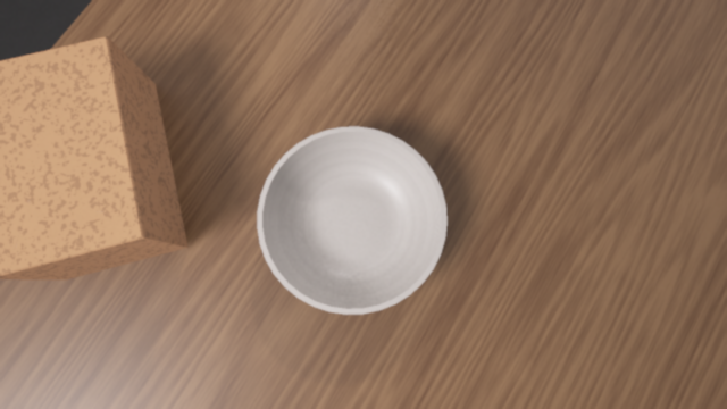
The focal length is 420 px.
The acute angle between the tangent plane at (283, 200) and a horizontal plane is 52 degrees.
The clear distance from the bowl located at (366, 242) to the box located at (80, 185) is 5.1 centimeters.
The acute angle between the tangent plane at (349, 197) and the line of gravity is 90 degrees.
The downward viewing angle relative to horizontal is 79 degrees.
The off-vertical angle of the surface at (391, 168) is 44 degrees.
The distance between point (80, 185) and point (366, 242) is 16.0 centimeters.
